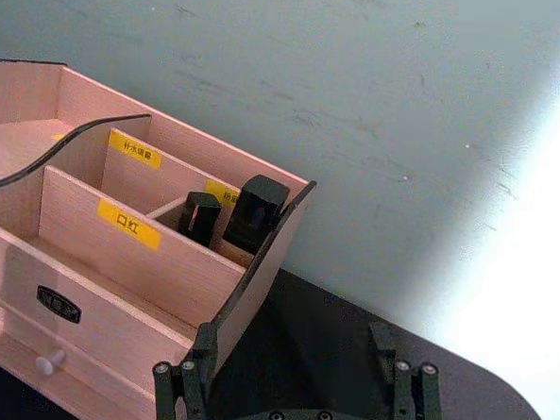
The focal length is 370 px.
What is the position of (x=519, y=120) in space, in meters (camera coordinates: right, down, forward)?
(0.218, -0.082, 0.339)

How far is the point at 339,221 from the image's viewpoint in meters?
0.417

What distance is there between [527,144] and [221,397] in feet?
1.127

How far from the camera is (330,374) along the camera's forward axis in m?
0.318

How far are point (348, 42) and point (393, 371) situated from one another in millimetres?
309

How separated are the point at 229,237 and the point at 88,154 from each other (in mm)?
136

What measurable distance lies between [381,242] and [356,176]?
0.259ft

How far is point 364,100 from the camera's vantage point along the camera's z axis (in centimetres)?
36.8

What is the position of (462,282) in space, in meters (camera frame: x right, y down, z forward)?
(0.198, 0.079, 0.403)

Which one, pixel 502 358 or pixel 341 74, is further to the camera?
pixel 502 358

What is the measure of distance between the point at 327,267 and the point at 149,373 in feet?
0.905

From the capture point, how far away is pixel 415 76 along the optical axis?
0.350 meters

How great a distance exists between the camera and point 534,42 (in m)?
0.317

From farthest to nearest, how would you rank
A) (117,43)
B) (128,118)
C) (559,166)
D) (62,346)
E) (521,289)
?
1. (117,43)
2. (521,289)
3. (559,166)
4. (128,118)
5. (62,346)

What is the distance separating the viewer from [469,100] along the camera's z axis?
0.345 m

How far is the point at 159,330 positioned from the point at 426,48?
32.4 cm

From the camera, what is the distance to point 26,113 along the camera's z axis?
0.345 m

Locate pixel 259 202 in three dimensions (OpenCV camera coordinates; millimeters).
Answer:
(-13, -5, 231)

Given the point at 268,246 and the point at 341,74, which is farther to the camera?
the point at 341,74

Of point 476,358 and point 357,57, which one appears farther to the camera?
point 476,358

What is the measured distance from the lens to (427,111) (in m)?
0.357

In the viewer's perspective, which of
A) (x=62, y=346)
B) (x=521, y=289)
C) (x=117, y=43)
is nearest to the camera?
(x=62, y=346)

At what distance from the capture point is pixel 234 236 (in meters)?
0.244
